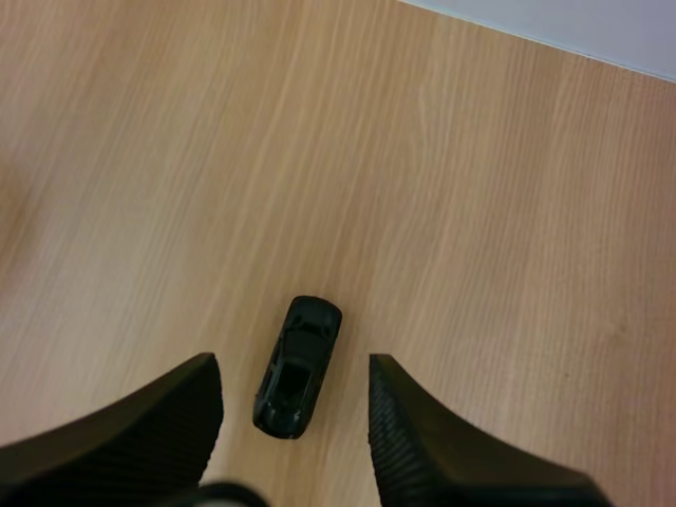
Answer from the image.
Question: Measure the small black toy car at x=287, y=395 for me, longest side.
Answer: roughly 2.6 inches

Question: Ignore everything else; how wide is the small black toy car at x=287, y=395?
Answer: roughly 1.0 inches

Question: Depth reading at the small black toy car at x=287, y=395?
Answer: roughly 7.3 inches

